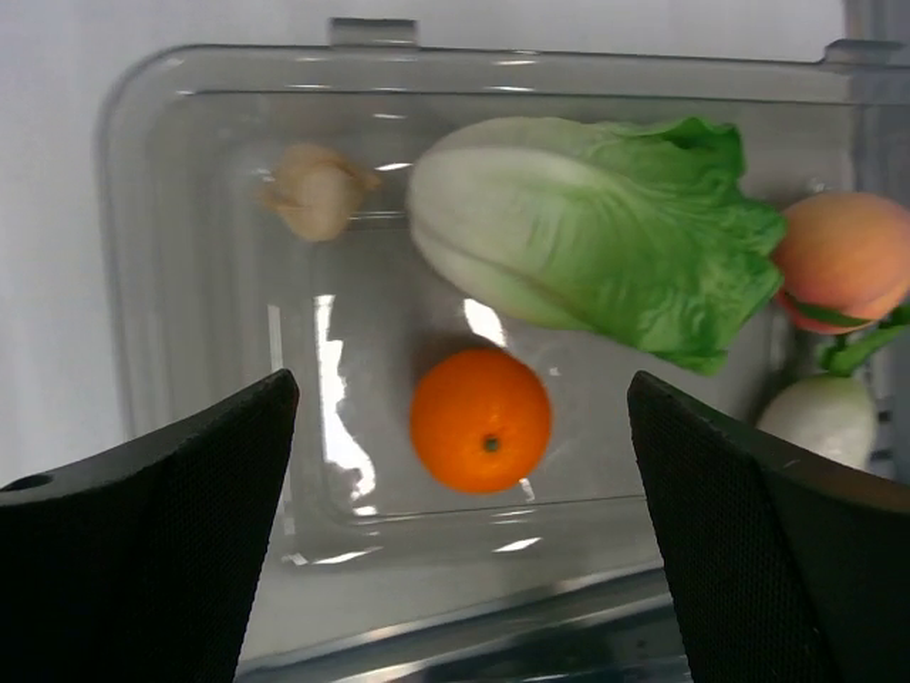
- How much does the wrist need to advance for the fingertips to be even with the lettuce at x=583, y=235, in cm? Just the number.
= 9.5
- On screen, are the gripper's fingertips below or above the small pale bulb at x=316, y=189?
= Below.
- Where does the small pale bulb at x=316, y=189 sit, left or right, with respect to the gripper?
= left
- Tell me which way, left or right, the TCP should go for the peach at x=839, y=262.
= right
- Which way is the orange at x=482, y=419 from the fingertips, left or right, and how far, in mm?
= 16 to the right
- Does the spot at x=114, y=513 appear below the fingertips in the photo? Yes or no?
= Yes.
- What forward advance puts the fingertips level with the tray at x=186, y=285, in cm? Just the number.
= 13.3
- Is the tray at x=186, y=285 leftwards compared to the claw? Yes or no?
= Yes.
